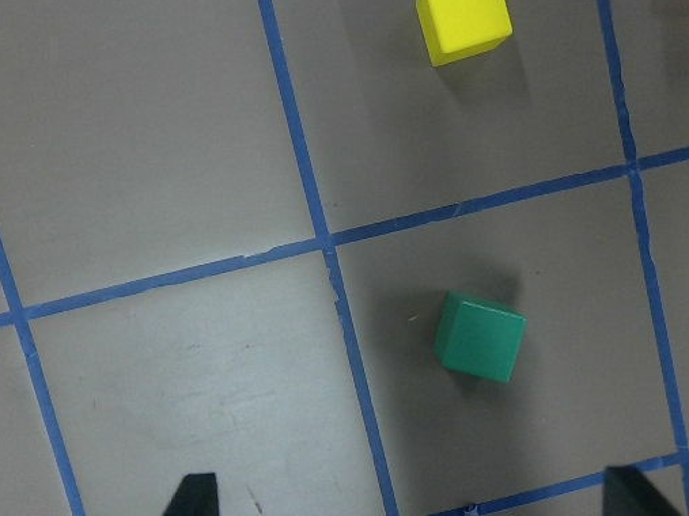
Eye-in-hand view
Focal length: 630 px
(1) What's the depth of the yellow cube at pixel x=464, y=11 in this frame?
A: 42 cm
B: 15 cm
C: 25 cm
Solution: A
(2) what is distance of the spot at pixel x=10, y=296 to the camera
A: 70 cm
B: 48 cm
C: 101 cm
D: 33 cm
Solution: B
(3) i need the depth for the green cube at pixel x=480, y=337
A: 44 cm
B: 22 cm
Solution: A
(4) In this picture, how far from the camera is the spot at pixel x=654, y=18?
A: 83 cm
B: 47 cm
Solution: B
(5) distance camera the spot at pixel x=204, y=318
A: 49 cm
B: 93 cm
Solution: A
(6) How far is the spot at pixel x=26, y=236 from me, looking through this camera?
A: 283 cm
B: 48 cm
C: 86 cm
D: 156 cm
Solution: B
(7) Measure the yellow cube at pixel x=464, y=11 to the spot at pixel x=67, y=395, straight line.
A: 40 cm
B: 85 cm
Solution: A
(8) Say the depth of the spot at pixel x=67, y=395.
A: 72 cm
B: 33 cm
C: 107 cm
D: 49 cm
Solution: D
